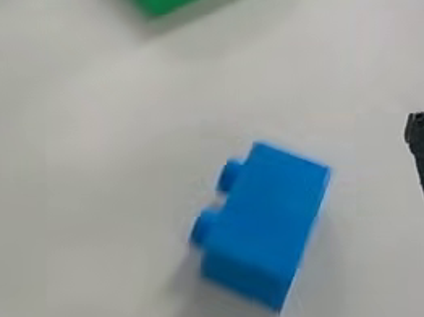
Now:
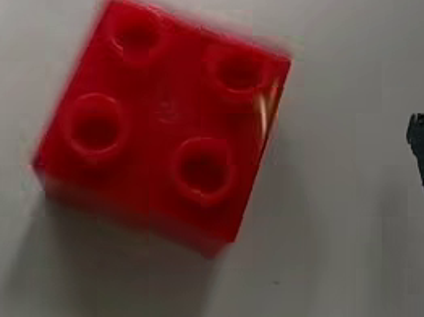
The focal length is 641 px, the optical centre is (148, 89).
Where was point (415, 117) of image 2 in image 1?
on the gripper
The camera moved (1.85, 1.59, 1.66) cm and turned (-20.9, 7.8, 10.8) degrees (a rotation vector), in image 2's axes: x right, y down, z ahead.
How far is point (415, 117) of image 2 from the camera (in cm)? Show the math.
In image 1: it moves with the camera, so can't triangulate
Depth ≈ 9.9 cm
